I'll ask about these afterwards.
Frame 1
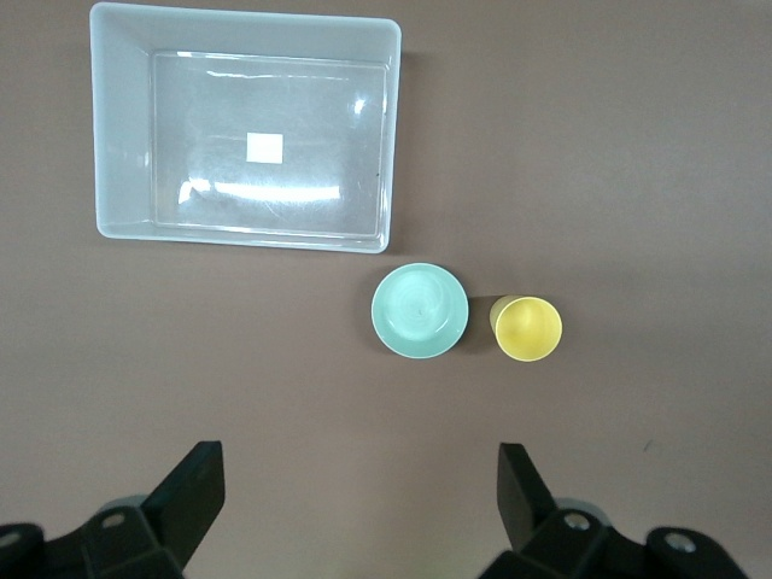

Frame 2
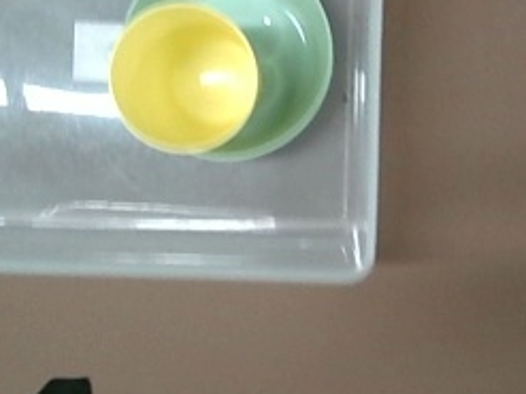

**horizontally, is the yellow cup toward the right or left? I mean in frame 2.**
Left.

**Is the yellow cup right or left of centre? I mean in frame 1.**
Right.

